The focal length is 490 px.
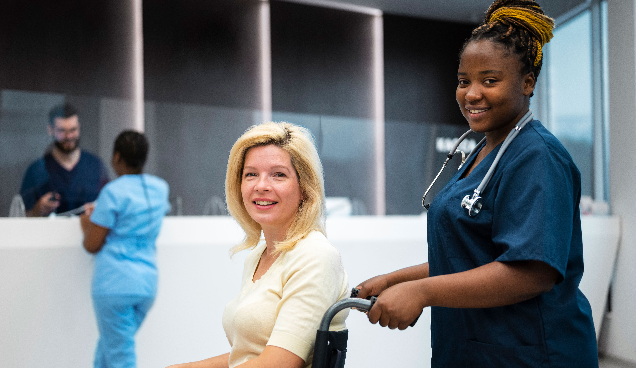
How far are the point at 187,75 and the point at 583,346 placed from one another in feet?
11.4

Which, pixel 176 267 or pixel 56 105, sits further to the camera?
pixel 56 105

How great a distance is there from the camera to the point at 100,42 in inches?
141

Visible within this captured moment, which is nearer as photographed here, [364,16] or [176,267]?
[176,267]

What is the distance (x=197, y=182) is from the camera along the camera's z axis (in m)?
3.81

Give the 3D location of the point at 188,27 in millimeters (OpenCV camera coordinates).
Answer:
(-1003, -1213, 3814)

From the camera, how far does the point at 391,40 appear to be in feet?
14.7

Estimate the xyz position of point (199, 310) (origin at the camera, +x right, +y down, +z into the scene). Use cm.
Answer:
(-57, 61, 237)

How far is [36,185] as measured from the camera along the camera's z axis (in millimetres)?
3338

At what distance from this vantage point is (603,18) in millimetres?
3455

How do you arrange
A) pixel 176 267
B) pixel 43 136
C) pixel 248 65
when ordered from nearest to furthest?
pixel 176 267
pixel 43 136
pixel 248 65

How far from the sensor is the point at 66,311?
7.36ft

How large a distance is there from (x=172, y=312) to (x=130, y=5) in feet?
8.03

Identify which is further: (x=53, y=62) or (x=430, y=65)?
(x=430, y=65)

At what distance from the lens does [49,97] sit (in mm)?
3402

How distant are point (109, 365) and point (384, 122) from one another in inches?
120

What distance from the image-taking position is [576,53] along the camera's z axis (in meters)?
3.75

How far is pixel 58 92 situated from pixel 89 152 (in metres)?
0.46

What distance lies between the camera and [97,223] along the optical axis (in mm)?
2236

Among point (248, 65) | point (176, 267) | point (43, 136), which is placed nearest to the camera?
point (176, 267)

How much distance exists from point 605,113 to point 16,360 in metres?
3.80

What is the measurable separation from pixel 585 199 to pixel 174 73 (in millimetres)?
3074

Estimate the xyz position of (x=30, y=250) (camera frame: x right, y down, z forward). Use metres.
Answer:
(-1.27, 0.30, 2.18)
